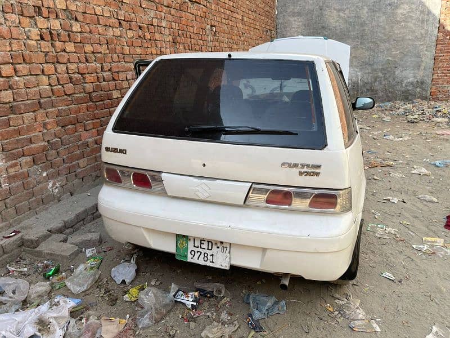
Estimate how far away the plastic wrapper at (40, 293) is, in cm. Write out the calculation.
Endpoints: (26, 299), (51, 288)
Physical size ~ 20.0 cm
Apparent size = sqrt((51 - 26)**2 + (299 - 288)**2) = 27 px
Focal length ~ 330 px
Distance = focal length * physical size / apparent size = 330 * 20.0 / 27 = 244.4 cm
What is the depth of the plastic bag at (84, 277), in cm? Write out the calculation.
Endpoints: (96, 268), (72, 293)
Physical size ~ 26.8 cm
Apparent size = sqrt((96 - 72)**2 + (293 - 268)**2) = 35 px
Distance = focal length * physical size / apparent size = 330 * 26.8 / 35 = 252.7 cm
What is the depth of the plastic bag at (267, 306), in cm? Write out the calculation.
Endpoints: (244, 302), (285, 302)
Physical size ~ 28.9 cm
Apparent size = 285 - 244 = 41 px
Distance = focal length * physical size / apparent size = 330 * 28.9 / 41 = 232.6 cm
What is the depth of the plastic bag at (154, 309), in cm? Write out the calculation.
Endpoints: (148, 286), (148, 327)
Physical size ~ 27.7 cm
Apparent size = 327 - 286 = 41 px
Distance = focal length * physical size / apparent size = 330 * 27.7 / 41 = 223.0 cm
